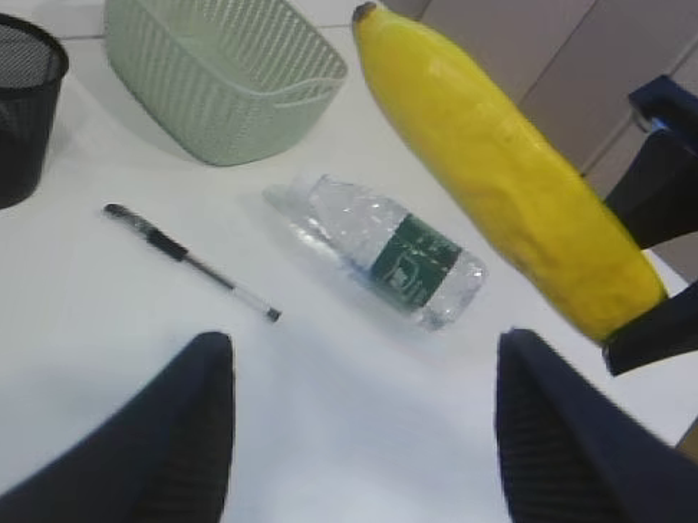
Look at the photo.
How far must the arm move sideways so the gripper is aligned with the pen at x=174, y=249? -> Left 5.3 inches
From the tips of the fingers, how far forward along the approach axis is the pen at x=174, y=249? -> 14.3 inches
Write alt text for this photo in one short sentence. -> A yellow banana-shaped object is held above a white table with a pen, a plastic bottle and a pale green basket.
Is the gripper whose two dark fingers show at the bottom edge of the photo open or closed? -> Open, fingers spread apart
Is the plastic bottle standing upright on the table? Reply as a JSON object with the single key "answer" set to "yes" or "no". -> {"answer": "no"}
